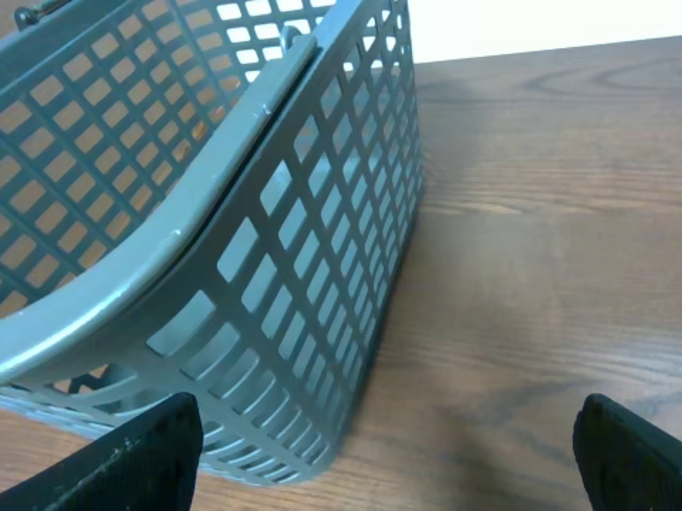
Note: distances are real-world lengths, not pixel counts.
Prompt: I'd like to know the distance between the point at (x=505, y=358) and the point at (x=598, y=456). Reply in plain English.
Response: Straight-line distance, the point at (x=505, y=358) to the point at (x=598, y=456): 31.0 cm.

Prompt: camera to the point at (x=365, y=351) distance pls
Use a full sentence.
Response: The estimated depth of the point at (x=365, y=351) from the camera is 36.2 cm.

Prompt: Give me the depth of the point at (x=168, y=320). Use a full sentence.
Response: The z-distance from the camera to the point at (x=168, y=320) is 16.1 cm.

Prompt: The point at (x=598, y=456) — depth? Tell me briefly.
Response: The point at (x=598, y=456) sits 7.9 cm from the camera.

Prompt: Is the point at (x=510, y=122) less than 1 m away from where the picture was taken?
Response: Yes.

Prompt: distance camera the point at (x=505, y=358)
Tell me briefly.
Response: The depth of the point at (x=505, y=358) is 37.2 cm.

